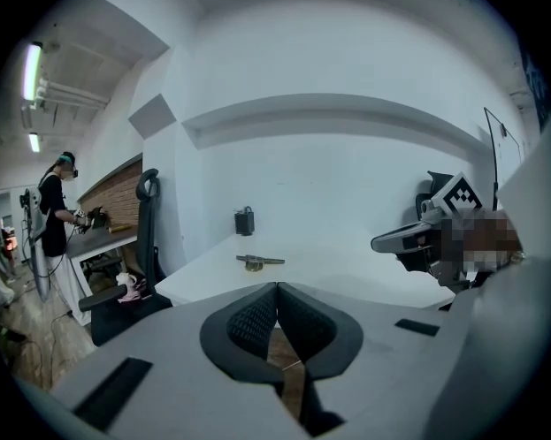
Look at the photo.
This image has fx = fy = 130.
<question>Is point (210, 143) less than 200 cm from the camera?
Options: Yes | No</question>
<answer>Yes</answer>
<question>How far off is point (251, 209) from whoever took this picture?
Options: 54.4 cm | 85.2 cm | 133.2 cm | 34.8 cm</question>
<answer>85.2 cm</answer>
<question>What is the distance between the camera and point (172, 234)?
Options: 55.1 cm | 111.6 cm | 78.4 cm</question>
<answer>78.4 cm</answer>
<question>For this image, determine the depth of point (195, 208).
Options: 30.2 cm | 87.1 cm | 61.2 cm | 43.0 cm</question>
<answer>87.1 cm</answer>
